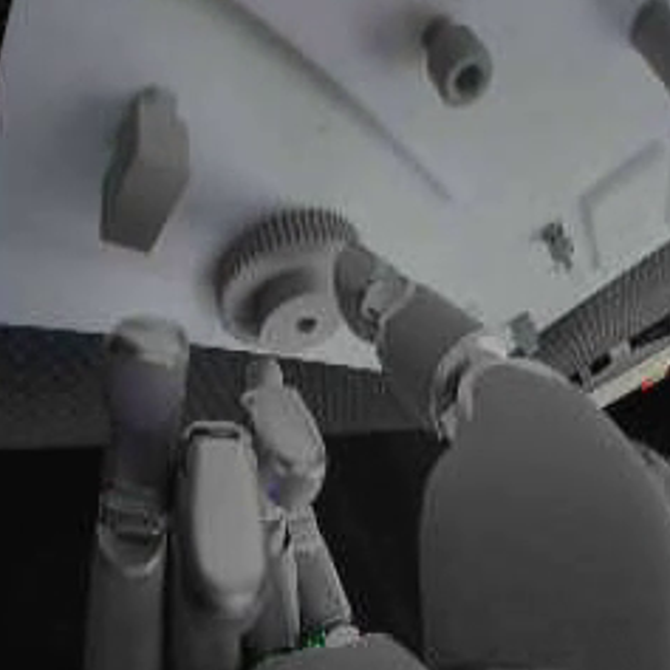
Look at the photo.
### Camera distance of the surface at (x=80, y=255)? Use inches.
4.3 in

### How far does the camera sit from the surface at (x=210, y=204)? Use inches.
4.6 in

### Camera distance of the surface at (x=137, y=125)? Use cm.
7.3 cm

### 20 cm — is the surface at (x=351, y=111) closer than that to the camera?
yes

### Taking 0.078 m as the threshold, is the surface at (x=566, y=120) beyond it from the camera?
yes

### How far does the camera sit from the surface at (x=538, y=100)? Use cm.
10.9 cm

